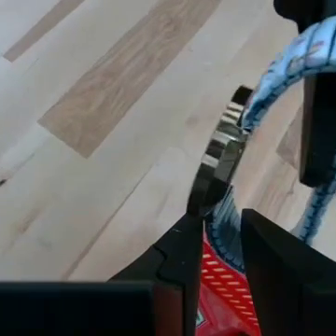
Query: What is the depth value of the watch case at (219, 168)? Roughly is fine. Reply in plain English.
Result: Roughly 8 centimetres from the viewpoint.
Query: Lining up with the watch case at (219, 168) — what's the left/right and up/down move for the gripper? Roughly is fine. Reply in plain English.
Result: Just 0 centimetres to the left and 3 centimetres up.
